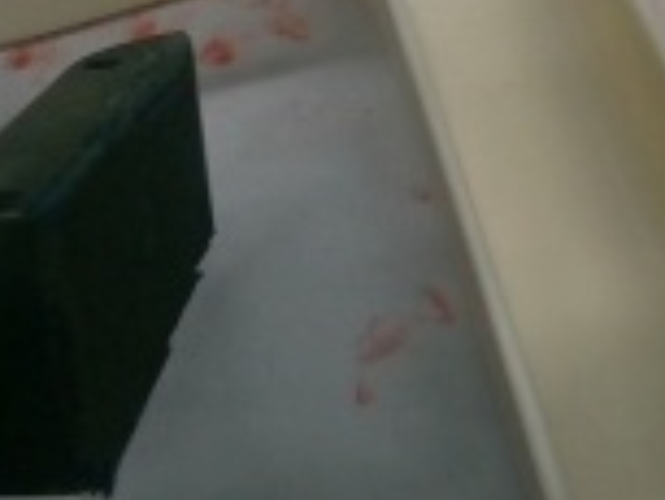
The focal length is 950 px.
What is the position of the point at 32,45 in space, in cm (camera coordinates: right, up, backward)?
(-3.5, 2.5, -11.7)

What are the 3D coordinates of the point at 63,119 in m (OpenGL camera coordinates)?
(-0.022, 0.011, -0.082)

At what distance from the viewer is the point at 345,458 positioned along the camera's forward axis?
10.4 cm

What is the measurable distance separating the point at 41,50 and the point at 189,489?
0.177 feet

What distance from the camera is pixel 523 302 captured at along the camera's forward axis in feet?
0.330

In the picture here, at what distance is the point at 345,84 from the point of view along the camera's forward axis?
0.115 meters

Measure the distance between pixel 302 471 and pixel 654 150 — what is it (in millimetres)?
51

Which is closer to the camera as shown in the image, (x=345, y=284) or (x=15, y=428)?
(x=15, y=428)

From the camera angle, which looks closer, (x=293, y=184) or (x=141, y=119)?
(x=141, y=119)

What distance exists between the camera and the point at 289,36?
11.8cm

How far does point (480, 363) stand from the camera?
0.341 feet

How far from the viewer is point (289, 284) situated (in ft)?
0.360

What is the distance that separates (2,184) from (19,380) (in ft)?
0.047

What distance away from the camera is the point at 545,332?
0.321 ft

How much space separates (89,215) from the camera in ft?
0.246

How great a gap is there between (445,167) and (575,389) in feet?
0.090

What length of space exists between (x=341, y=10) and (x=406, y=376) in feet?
0.152

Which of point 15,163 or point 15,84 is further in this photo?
point 15,84

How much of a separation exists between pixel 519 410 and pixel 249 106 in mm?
49

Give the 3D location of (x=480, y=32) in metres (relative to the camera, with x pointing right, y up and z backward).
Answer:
(0.017, 0.026, -0.108)

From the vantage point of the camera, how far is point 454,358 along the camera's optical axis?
0.105m
